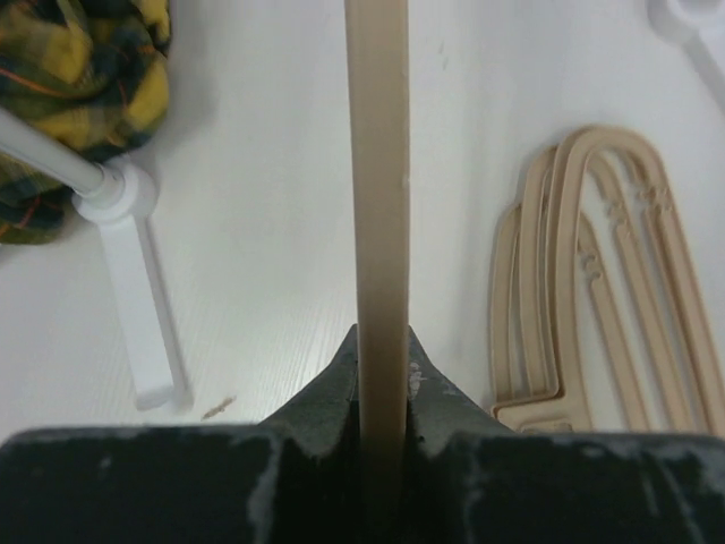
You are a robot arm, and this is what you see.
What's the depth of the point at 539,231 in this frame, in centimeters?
38.0 centimeters

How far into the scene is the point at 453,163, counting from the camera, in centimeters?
40.4 centimeters

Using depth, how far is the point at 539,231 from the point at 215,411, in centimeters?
29.0 centimeters

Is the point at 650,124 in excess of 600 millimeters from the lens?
no

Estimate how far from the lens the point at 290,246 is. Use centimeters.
40.2 centimeters

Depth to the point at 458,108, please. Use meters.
0.412 meters

